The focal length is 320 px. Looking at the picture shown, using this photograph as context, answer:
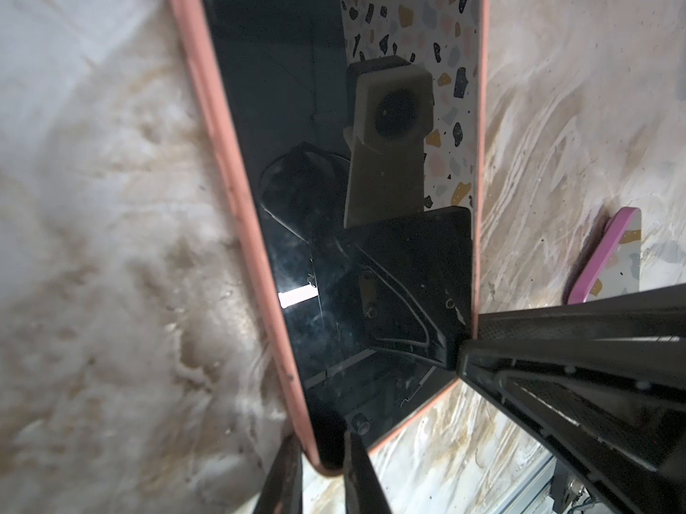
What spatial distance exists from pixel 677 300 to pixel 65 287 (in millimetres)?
156

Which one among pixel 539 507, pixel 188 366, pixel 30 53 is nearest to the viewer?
pixel 30 53

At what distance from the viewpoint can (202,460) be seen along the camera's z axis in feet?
0.250

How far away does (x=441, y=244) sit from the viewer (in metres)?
0.101

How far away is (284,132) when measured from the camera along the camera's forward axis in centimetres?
6.8

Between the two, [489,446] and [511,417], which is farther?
[489,446]

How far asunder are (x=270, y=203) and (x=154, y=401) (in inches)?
1.91

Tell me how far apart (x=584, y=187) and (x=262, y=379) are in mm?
182

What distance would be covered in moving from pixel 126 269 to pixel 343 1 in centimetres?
7.1

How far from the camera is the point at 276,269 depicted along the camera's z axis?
0.071 meters

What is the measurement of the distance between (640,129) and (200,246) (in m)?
0.249

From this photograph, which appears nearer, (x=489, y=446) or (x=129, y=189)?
(x=129, y=189)

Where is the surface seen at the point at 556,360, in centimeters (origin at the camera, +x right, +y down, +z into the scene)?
(6.1, 2.8, 9.4)

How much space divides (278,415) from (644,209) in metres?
0.285

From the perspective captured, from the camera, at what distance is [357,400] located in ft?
0.303

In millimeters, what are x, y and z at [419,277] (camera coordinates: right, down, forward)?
(23, 6, 99)

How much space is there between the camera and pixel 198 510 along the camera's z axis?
79 mm

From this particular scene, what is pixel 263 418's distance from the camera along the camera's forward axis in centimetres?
8.5

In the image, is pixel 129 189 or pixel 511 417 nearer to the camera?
pixel 129 189

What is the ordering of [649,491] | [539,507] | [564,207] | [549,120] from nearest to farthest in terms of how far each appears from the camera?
[649,491]
[549,120]
[564,207]
[539,507]

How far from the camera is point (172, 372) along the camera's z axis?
68 mm

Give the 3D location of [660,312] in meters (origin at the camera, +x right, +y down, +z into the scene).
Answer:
(0.092, 0.015, 0.098)

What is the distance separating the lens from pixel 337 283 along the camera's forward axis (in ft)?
0.268
